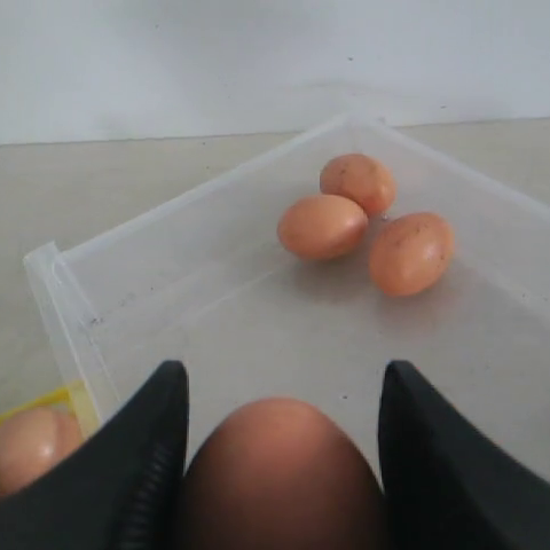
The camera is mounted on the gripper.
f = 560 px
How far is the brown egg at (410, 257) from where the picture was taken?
31.1 cm

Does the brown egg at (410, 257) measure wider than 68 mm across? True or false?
False

